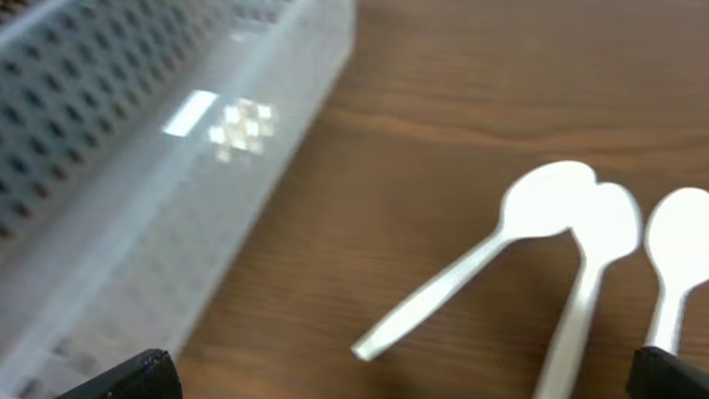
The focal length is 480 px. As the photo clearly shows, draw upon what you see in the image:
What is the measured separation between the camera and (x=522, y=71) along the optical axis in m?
0.351

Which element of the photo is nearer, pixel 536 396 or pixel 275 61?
pixel 536 396

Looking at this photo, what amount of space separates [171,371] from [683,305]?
24.0cm

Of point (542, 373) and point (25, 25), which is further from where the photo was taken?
point (25, 25)

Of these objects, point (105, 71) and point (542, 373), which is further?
point (105, 71)

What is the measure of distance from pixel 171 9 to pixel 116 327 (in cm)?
23.0

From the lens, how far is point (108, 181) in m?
0.285

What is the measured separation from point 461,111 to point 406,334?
168mm

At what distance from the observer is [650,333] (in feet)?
0.707

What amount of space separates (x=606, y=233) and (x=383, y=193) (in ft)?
0.419

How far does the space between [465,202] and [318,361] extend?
4.77 inches

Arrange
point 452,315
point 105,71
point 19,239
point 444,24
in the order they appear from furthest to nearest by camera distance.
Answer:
1. point 444,24
2. point 105,71
3. point 19,239
4. point 452,315

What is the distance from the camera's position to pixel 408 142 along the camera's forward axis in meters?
0.304

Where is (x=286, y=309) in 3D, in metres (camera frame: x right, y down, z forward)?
(-0.032, 0.053, 0.230)

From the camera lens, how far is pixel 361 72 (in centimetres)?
35.0

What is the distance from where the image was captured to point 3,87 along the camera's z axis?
0.770ft

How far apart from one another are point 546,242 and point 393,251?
0.084 meters

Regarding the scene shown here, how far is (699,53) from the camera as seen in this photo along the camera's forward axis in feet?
1.203

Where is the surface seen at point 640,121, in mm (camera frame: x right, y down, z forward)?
(197, -54, 314)

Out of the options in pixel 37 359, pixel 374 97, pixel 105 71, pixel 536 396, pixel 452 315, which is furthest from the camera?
pixel 374 97

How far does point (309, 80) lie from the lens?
0.970ft

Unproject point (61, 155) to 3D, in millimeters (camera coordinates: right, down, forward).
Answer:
(-157, -24, 270)

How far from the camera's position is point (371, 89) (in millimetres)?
339
